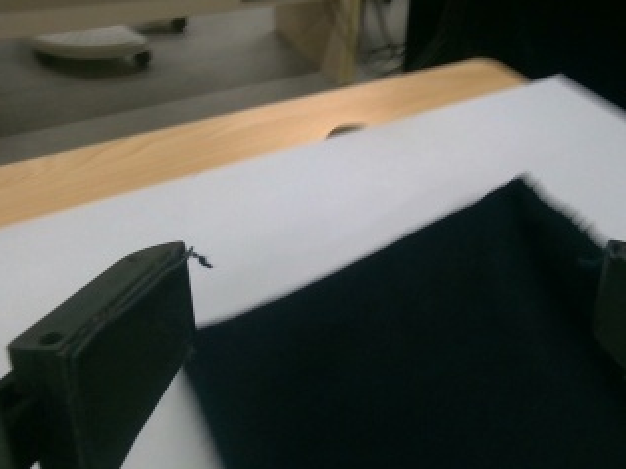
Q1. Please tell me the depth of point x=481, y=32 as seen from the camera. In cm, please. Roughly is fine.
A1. 121

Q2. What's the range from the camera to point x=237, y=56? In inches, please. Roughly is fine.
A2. 70

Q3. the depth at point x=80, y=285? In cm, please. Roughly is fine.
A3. 25

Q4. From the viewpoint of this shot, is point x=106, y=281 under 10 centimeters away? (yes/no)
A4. Yes.

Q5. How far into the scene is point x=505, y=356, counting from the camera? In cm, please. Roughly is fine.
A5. 22

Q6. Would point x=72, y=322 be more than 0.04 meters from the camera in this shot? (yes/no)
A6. Yes.

